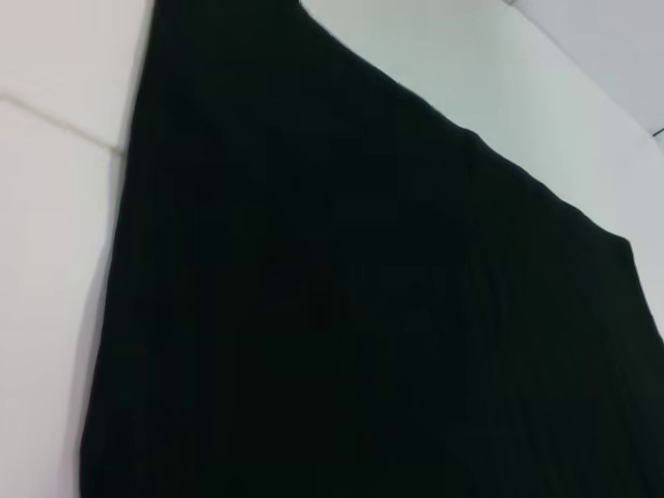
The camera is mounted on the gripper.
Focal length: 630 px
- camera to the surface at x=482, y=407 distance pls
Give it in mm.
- Approximately 352mm.
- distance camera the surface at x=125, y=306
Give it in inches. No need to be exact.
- Approximately 9in.
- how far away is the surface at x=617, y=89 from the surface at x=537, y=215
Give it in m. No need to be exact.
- Approximately 0.54m.
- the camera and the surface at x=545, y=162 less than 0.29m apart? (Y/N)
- N.
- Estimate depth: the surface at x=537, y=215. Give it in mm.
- Approximately 544mm.
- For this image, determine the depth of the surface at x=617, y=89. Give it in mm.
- Approximately 966mm.
